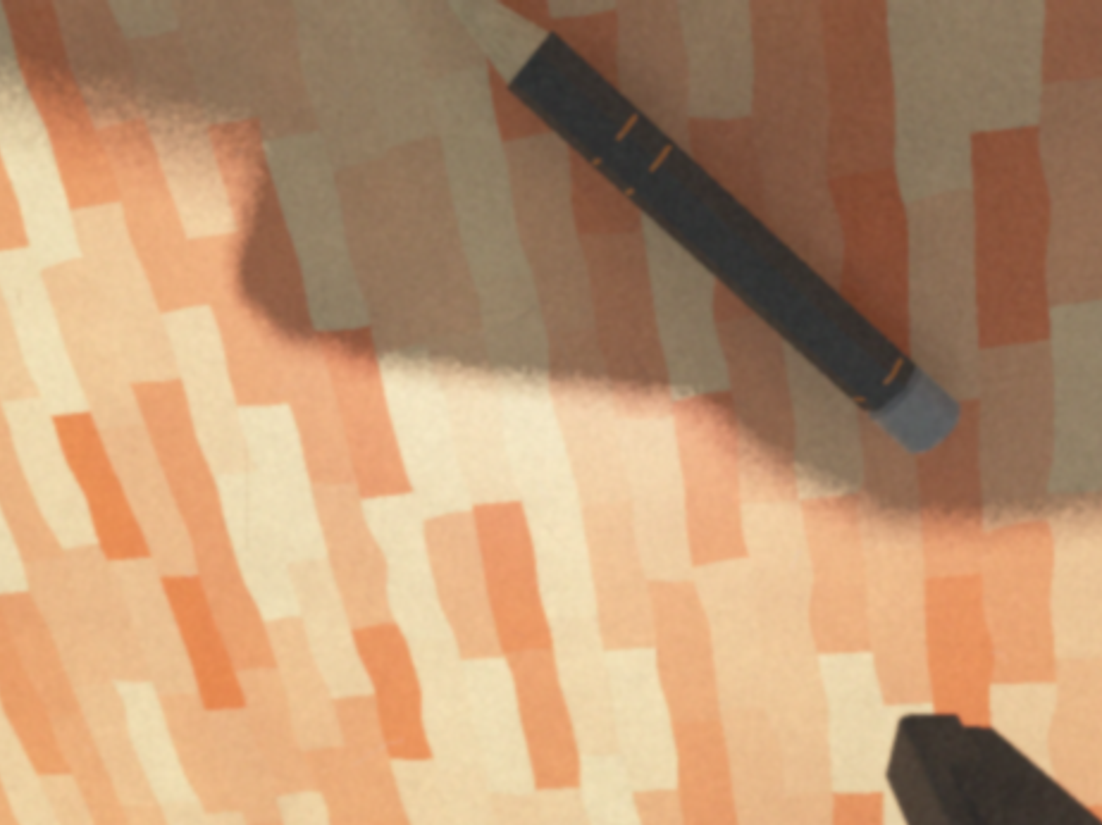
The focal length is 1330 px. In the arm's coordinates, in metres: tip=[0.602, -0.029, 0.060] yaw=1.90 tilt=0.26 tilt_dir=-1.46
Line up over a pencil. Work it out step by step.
Pencil: pixel (712, 225)
Going straight down, the gripper lands at: (561, 403)
Offset right in the image ~ 0.022 m
Offset up in the image ~ 0.033 m
Image right, in the arm's axes = (cos(yaw), sin(yaw)) = (cos(1.90), sin(1.90)) = (-0.323, 0.946)
Image up, in the arm's axes = (-sin(yaw), cos(yaw)) = (-0.946, -0.323)
Move = offset right * image right + offset up * image up = 0.022 * (-0.323, 0.946) + 0.033 * (-0.946, -0.323) = (-0.038, 0.010) m
Goal = tip + move = (0.602, -0.029) + (-0.038, 0.010) = (0.564, -0.019) m
Distance to move = sqrt((-0.038)**2 + 0.010**2) = 0.039 m
Lined up before the move (within 0.02 m)? 0.039 >= 0.02, so no
